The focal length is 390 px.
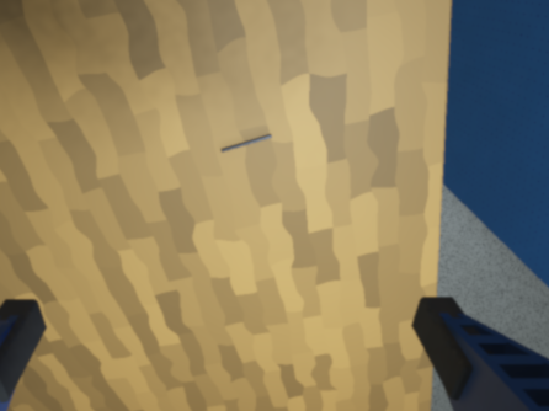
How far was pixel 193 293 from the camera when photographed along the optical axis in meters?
0.378

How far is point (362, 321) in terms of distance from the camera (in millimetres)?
420

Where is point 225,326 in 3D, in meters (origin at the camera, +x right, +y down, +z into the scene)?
(-0.053, 0.129, 0.407)

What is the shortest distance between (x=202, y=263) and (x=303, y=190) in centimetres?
11.8

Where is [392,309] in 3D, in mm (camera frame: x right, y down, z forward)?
(118, 107, 414)

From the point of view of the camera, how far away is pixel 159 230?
33.6 centimetres

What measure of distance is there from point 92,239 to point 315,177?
0.205m

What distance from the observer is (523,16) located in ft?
2.472

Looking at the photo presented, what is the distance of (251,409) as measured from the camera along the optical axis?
48.6 centimetres

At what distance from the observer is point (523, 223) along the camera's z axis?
2.895 feet

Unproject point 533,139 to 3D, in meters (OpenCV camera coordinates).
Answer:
(0.483, -0.124, 0.797)

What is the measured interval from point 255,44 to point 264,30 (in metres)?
0.011

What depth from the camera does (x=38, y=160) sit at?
0.291m

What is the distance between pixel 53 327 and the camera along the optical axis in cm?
38.5

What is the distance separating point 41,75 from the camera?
0.259m

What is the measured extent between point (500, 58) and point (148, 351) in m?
0.859
